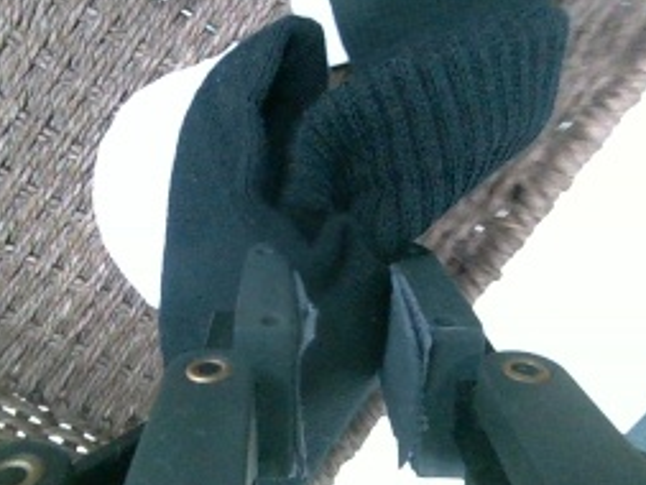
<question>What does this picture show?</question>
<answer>A gripper's two dark jaws are around a dark ribbed knit item, with a brown woven surface and white areas behind it.</answer>
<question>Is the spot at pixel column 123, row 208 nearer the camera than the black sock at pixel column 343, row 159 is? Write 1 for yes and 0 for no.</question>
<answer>0</answer>
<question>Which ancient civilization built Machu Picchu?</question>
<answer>The Inca</answer>
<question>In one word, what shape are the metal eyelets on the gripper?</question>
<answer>Round</answer>
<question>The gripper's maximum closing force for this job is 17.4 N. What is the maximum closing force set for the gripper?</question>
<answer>17.4 N</answer>
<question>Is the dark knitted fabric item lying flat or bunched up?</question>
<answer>Bunched up and folded</answer>
